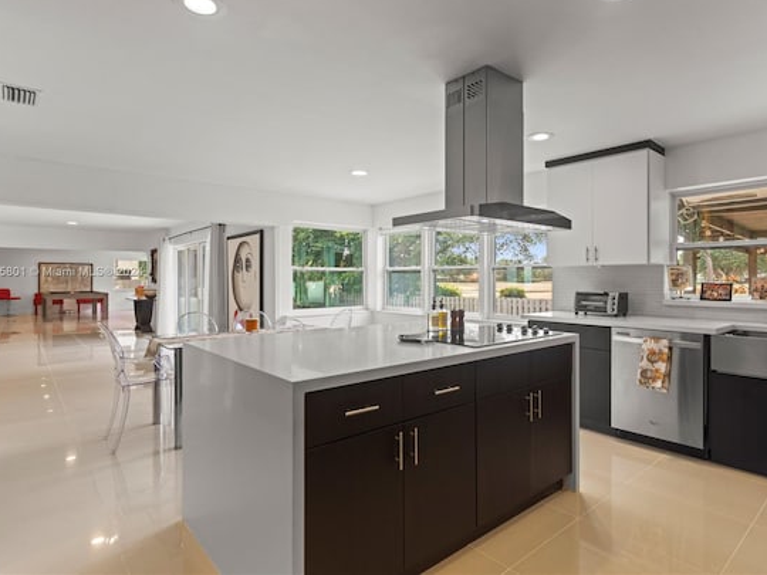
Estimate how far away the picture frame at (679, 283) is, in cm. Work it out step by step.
Opposite edges: (679, 265), (679, 298)
Physical size ≈ 29.3 cm
Size in the image = 298 - 265 = 33 px
Focal length ≈ 470 px
Distance = focal length · physical size / size in the image = 470 · 29.3 / 33 = 417.3 cm
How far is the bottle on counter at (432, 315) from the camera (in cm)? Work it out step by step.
Opposite edges: (433, 297), (433, 333)
Physical size ≈ 22.5 cm
Size in the image = 333 - 297 = 36 px
Distance = focal length · physical size / size in the image = 470 · 22.5 / 36 = 293.8 cm
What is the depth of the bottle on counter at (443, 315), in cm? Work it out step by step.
Opposite edges: (442, 297), (443, 329)
Physical size ≈ 20.4 cm
Size in the image = √((443 - 442)² + (329 - 297)²) = 32 px
Distance = focal length · physical size / size in the image = 470 · 20.4 / 32 = 299.6 cm
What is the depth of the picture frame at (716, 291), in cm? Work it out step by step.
Opposite edges: (699, 291), (733, 292)
Physical size ≈ 27.3 cm
Size in the image = √((733 - 699)² + (292 - 291)²) = 34 px
Distance = focal length · physical size / size in the image = 470 · 27.3 / 34 = 377.4 cm
